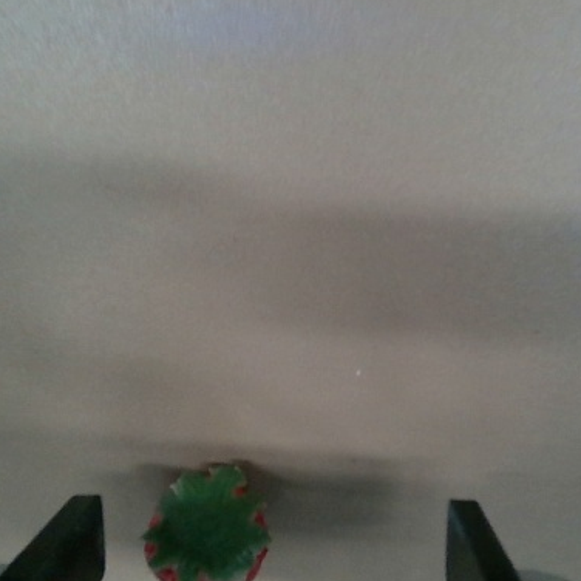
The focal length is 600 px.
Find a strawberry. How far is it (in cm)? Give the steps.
Pixel: (209, 538)
Edges: (146, 547), (265, 520)
Span in the image = √((265 − 146)² + (547 − 520)²) = 122 px
Real span ≈ 3.1 cm
Distance from the camera = focal length × real span ÷ span in the image = 600 × 3.1 ÷ 122 = 15.2 cm
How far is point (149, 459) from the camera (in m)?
0.17
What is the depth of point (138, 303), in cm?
15.5
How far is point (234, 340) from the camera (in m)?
0.16
